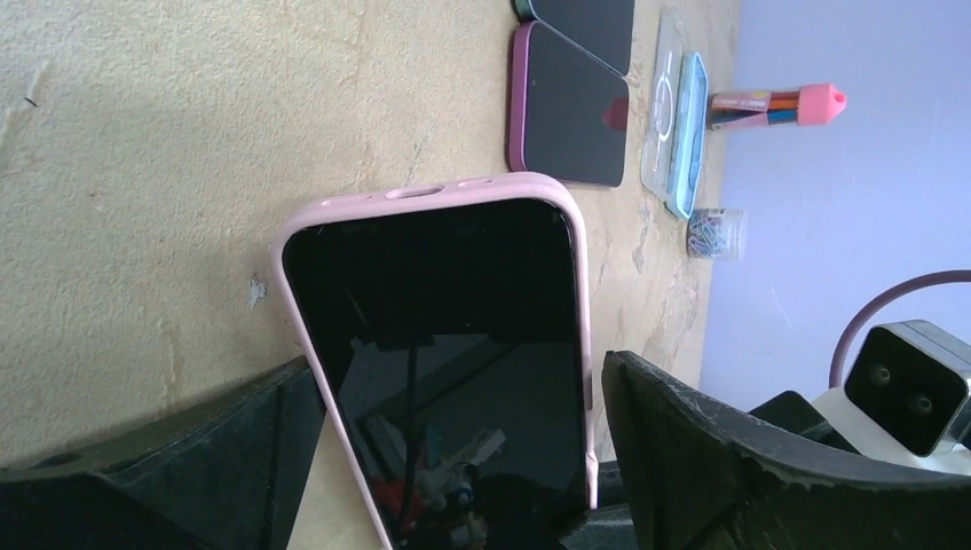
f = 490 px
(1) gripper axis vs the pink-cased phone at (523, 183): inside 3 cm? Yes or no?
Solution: No.
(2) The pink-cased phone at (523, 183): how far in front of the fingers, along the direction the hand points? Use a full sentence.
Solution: Only counting the approach direction, the pink-cased phone at (523, 183) is forward of the fingertip plane by 7 mm.
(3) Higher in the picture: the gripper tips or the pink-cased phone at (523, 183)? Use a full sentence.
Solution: In the picture, the pink-cased phone at (523, 183) appears higher than the gripper tips.
